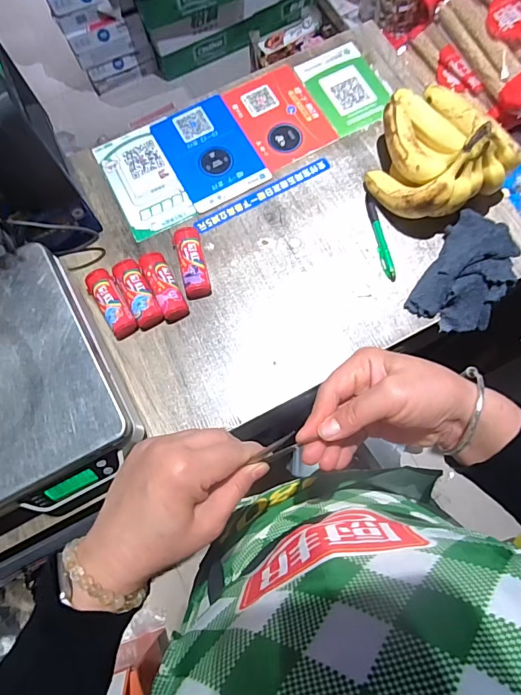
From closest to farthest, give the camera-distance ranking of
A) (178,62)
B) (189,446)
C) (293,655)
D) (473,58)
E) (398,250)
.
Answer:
(293,655) < (189,446) < (398,250) < (473,58) < (178,62)

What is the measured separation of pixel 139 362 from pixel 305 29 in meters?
0.759

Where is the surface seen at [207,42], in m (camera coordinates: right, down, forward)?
(-0.209, -1.204, 1.777)

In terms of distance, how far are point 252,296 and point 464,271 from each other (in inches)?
10.83

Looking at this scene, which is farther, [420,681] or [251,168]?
[251,168]

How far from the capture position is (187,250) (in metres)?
0.588

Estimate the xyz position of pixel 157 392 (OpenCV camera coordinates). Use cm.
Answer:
(-13.5, 5.9, 56.3)

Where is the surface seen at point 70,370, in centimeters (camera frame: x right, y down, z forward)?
(-20.9, 2.6, 47.6)

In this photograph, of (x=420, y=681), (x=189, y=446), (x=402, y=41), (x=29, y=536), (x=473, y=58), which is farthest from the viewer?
(x=402, y=41)

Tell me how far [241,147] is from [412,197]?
0.879 ft

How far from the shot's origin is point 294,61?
70.9 centimetres

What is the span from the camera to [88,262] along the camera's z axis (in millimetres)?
623

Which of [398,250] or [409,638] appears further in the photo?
[398,250]

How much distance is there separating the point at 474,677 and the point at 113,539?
8.36 inches

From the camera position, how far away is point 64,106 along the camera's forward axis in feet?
5.873

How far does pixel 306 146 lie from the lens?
0.661 m

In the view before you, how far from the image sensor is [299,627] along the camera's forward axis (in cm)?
20.3

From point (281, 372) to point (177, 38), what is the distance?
66.71 inches

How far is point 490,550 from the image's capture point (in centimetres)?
23.2

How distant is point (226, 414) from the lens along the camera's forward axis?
21.49 inches

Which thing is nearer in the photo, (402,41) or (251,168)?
(251,168)

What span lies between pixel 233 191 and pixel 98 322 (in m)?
0.268

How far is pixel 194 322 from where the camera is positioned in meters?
0.588
